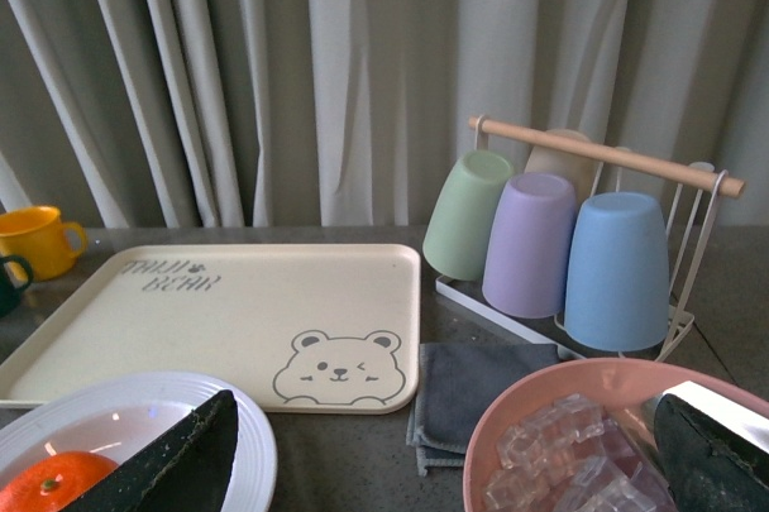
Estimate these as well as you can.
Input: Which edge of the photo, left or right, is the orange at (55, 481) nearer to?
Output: Left.
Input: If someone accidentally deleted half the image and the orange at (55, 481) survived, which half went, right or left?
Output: Right.
